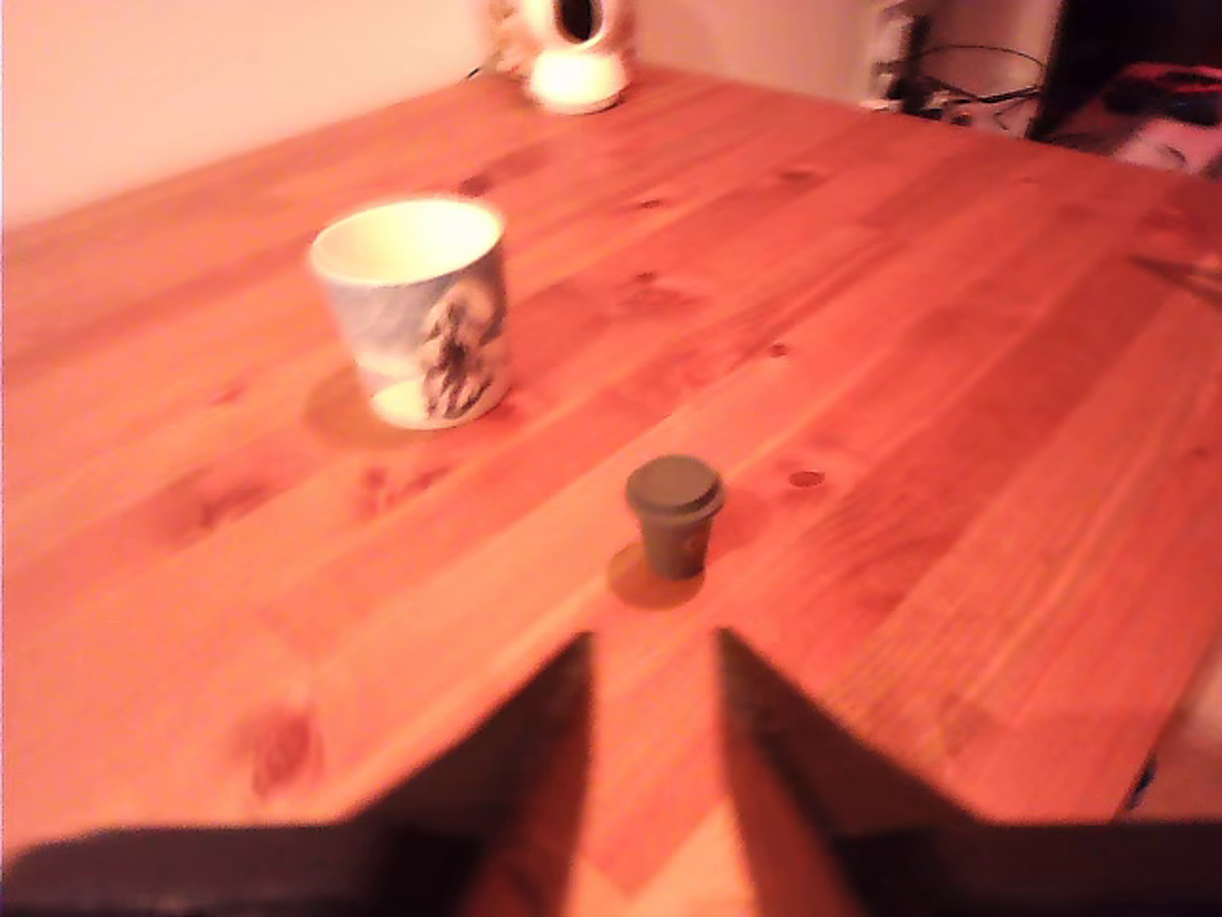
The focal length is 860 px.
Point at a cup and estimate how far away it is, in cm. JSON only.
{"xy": [434, 344], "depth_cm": 37.8}
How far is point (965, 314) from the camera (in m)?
0.466
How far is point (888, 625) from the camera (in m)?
0.307
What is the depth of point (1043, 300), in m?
0.473
